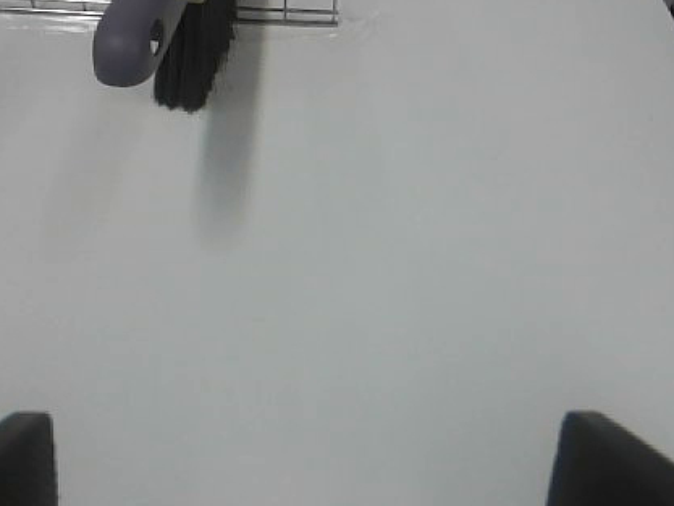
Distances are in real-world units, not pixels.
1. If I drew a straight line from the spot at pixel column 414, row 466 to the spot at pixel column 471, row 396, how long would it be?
4.9 centimeters
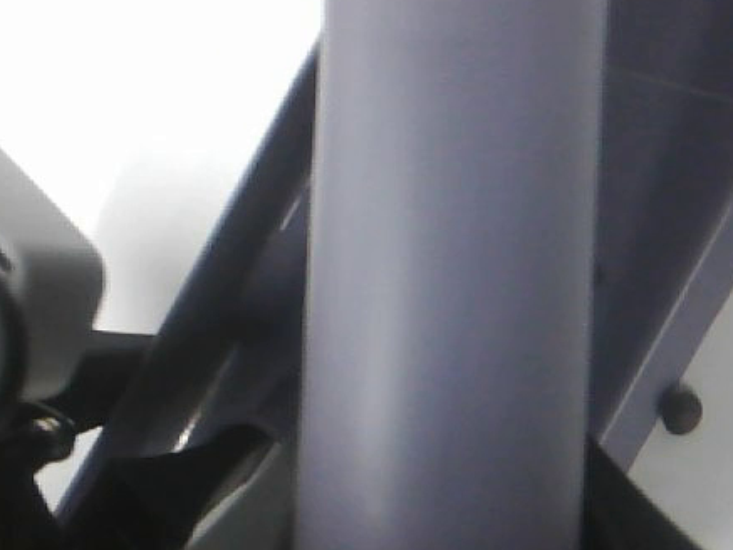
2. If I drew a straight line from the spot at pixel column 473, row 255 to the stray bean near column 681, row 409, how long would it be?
12.1 centimeters
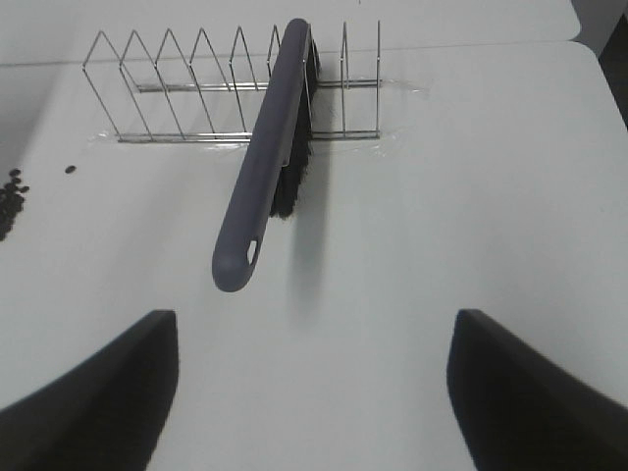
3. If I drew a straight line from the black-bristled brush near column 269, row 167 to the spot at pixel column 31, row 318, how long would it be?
27.5 centimeters
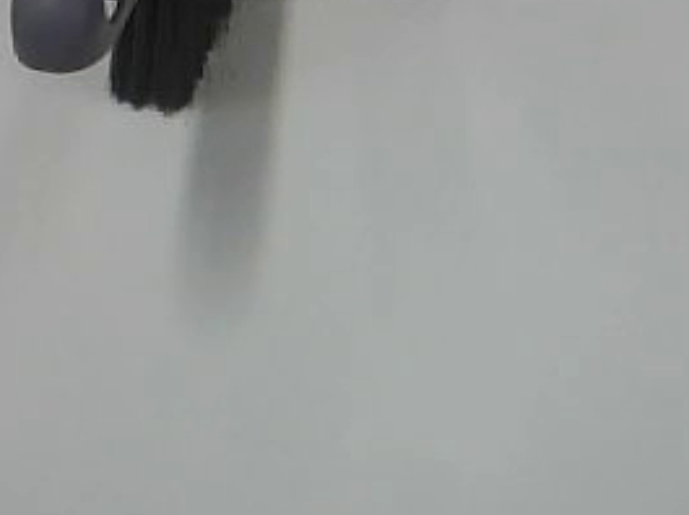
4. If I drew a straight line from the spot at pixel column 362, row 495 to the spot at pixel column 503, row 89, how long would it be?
21.3 centimeters
